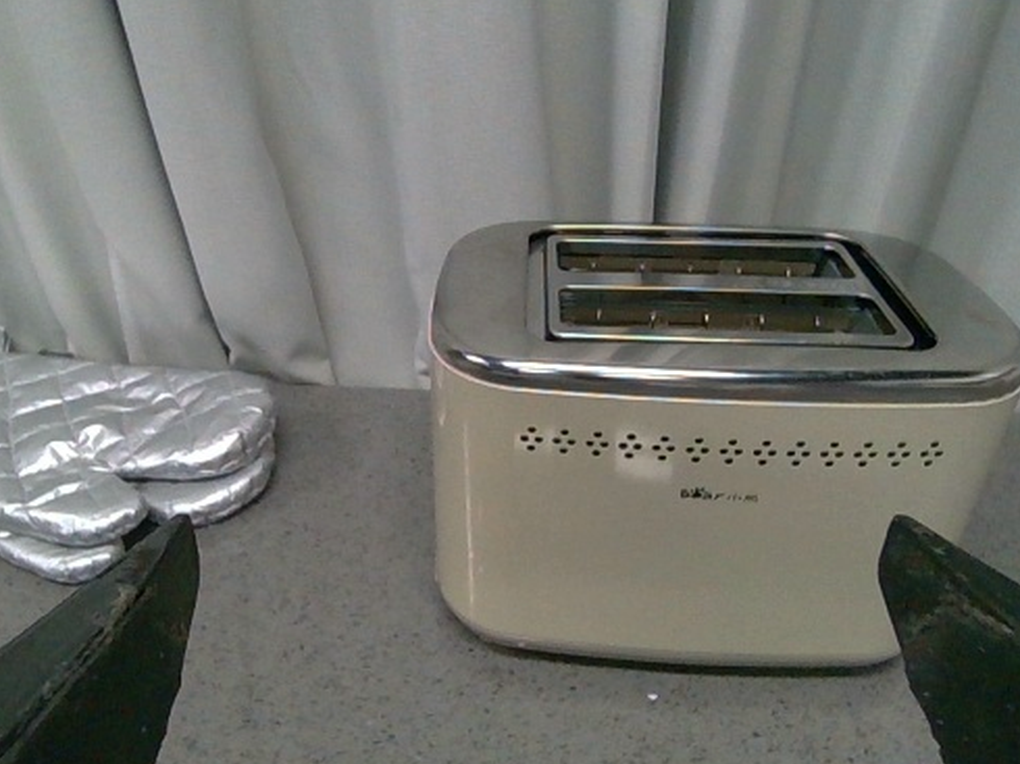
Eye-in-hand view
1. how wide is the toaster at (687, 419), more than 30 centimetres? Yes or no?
no
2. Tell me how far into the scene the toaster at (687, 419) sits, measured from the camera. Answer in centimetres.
32.5
